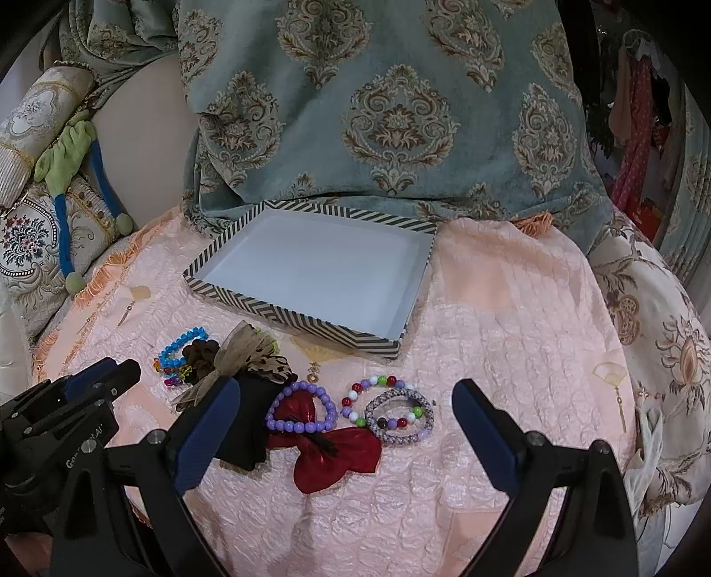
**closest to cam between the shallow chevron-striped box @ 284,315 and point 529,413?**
point 529,413

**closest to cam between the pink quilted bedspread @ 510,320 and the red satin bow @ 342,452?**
red satin bow

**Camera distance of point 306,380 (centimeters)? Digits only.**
26.9

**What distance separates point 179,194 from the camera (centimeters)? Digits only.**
60.7

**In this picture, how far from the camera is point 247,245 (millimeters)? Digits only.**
442

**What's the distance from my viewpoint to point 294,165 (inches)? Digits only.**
18.6

